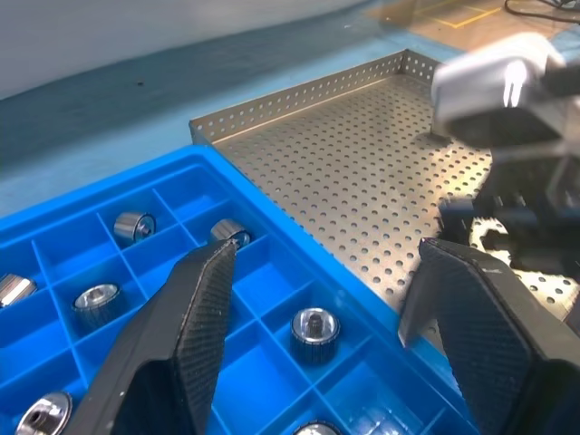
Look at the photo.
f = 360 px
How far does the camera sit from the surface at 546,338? 61 mm
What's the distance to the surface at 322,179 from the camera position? 400 mm
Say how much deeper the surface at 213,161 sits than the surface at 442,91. 185 mm
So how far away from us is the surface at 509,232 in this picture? 163 mm
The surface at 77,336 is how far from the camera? 242 mm
